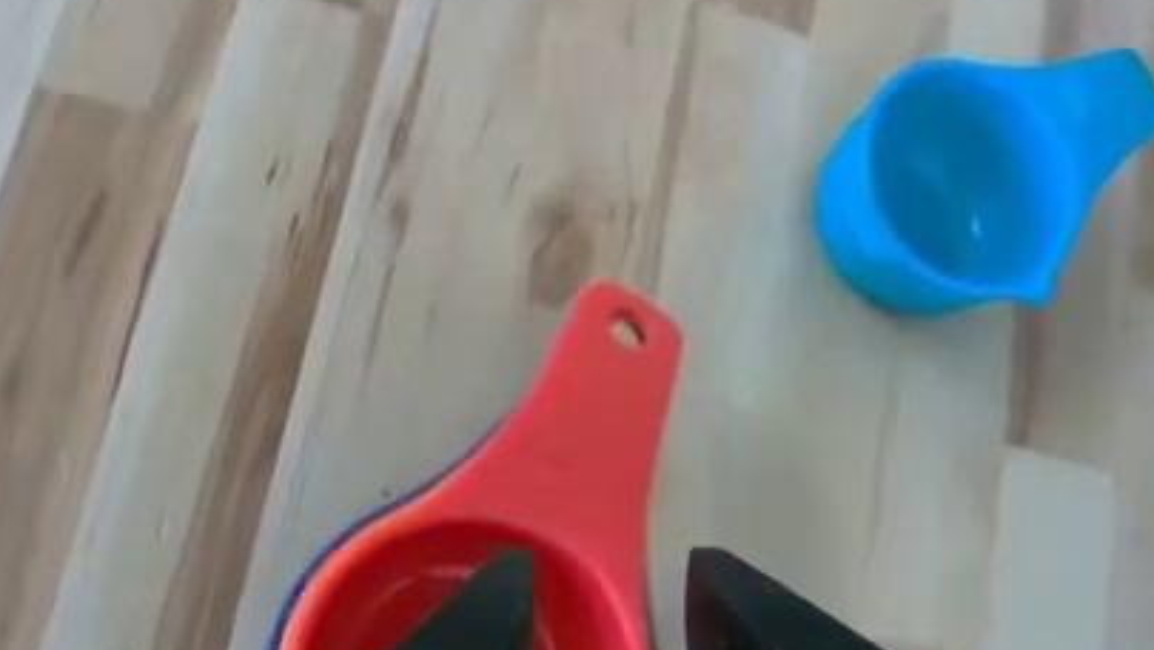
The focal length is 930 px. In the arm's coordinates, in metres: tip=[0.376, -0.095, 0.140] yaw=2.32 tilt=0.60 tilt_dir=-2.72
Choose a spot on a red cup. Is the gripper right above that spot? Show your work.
Red cup: at (542, 494)
Spot straight below the gripper: (460, 616)
Offset right in the image: about 0.009 m
Offset up in the image: about 0.026 m
Image right, in the arm's axes = (cos(yaw), sin(yaw)) = (cos(2.32), sin(2.32)) = (-0.681, 0.732)
Image up, in the arm's axes = (-sin(yaw), cos(yaw)) = (-0.732, -0.681)
Move = offset right * image right + offset up * image up = 0.009 * (-0.681, 0.732) + 0.026 * (-0.732, -0.681) = (-0.025, -0.011) m
Goal = tip + move = (0.376, -0.095) + (-0.025, -0.011) = (0.351, -0.106) m
Distance to move = sqrt((-0.025)^2 + (-0.011)^2) = 0.027 m
Lined up (within 0.02 m)? 0.027 >= 0.02, so no
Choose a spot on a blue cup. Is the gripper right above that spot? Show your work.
Blue cup: at (973, 163)
Spot straight below the gripper: (460, 616)
Offset right in the image: about 0.157 m
Offset up in the image: about 0.141 m
Image right, in the arm's axes = (cos(yaw), sin(yaw)) = (cos(2.32), sin(2.32)) = (-0.681, 0.732)
Image up, in the arm's axes = (-sin(yaw), cos(yaw)) = (-0.732, -0.681)
Move = offset right * image right + offset up * image up = 0.157 * (-0.681, 0.732) + 0.141 * (-0.732, -0.681) = (-0.210, 0.019) m
Goal = tip + move = (0.376, -0.095) + (-0.210, 0.019) = (0.166, -0.076) m
Distance to move = sqrt((-0.210)^2 + 0.019^2) = 0.211 m
Lined up (within 0.02 m)? 0.211 >= 0.02, so no
